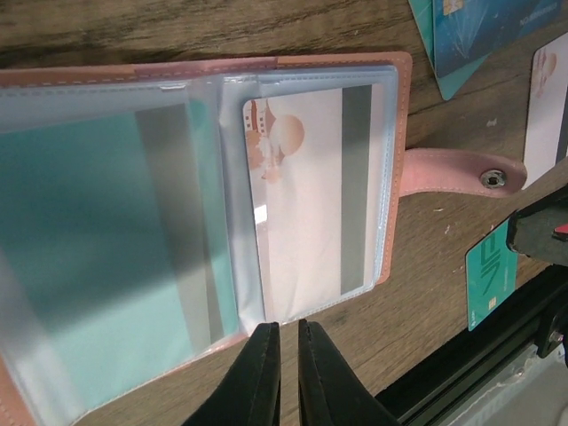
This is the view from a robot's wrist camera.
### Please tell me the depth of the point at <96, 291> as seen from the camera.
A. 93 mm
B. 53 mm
A

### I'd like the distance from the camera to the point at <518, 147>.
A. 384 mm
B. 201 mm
B

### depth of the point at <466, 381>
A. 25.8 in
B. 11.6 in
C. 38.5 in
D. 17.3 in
B

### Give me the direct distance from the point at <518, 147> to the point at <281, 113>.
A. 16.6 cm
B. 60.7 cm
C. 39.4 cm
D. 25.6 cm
A

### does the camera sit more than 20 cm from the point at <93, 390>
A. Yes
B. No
B

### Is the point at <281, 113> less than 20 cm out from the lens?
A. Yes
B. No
A

